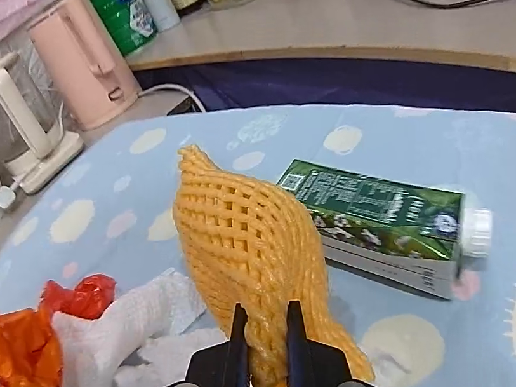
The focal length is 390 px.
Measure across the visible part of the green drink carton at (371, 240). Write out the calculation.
Physical size ~ 5.8 cm
Edge pixels: (365, 275), (384, 179)
Size in pixels = sqrt((384 - 365)**2 + (275 - 179)**2) = 98 px
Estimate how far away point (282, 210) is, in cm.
14.3
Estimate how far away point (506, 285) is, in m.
0.197
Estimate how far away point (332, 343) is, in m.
0.120
